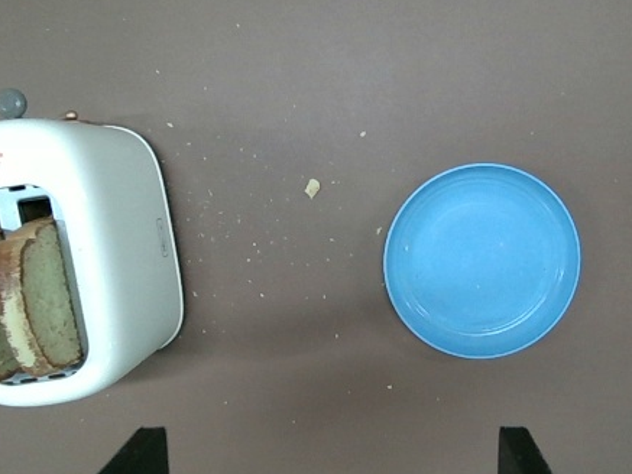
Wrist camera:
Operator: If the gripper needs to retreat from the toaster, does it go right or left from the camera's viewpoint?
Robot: right
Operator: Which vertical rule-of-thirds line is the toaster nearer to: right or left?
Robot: left
